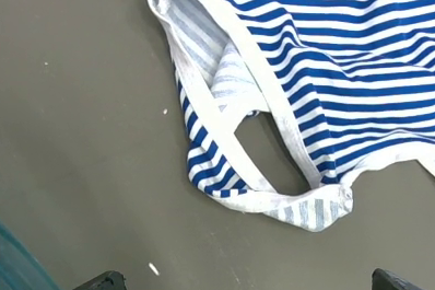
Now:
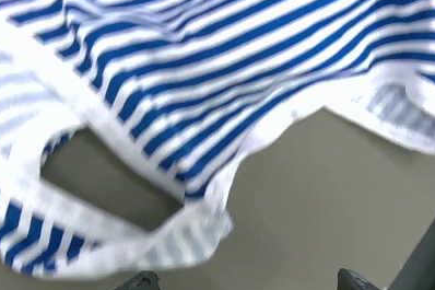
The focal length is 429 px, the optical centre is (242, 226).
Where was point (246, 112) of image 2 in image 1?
[370, 142]
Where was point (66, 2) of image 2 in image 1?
[285, 30]
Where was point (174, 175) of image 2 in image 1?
[316, 165]
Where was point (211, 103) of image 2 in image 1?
[352, 126]
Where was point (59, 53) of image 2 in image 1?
[267, 59]
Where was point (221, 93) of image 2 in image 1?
[362, 122]
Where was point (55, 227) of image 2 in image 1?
[230, 169]
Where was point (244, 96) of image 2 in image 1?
[373, 130]
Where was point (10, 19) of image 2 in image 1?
[247, 27]
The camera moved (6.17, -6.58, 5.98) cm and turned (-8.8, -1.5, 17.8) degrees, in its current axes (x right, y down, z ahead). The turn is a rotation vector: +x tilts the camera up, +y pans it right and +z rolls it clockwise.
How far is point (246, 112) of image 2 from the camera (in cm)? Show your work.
Match in image 1: (370, 142)
Lens distortion: small
Without the rotation = (370, 142) rotated by (8.8, 1.5, -17.8) degrees = (345, 31)
Disparity in x = 345 - 246 = 99 px
Pixels from centre = 345 - 242 = 103 px
Depth = (focal length × move right - pixels from centre × move ahead) / disparity = (429 × 6.17 - 103 × 5.98) / 99 = (2646.93 - 615.94) / 99 = 2030.99 / 99 = 20.5 cm
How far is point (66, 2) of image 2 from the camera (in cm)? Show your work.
Match in image 1: (285, 30)
Lens distortion: small
Without the rotation = (285, 30) rotated by (8.8, 1.5, -17.8) degrees = (222, -62)
Disparity in x = 222 - 66 = 156 px
Pixels from centre = 222 - 242 = -20 px
Depth = (focal length × move right - pixels from centre × move ahead) / disparity = (429 × 6.17 - (-20) × 5.98) / 156 = (2646.93 - (-119.6)) / 156 = 2766.53 / 156 = 17.7 cm
